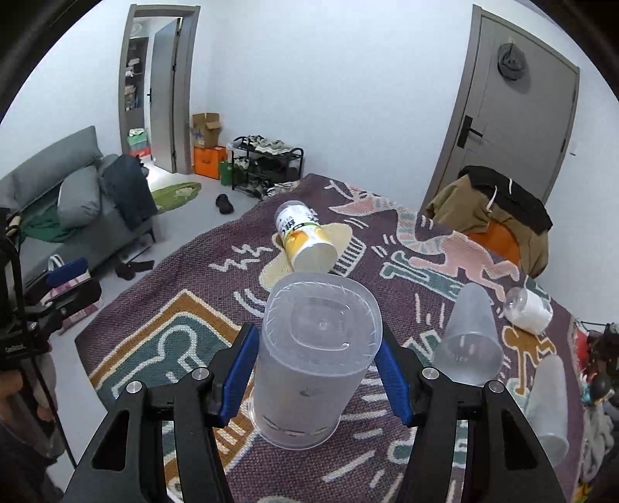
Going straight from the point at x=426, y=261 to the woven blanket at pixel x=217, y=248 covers 0.365 m.
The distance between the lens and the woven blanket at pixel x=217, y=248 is 0.326 m.
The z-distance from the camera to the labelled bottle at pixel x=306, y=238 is 0.308 m.
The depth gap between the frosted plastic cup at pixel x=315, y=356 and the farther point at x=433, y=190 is 1.416 m.
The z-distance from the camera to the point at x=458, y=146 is 1.239 m.
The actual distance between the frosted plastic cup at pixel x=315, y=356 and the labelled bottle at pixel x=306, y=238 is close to 0.227 m.
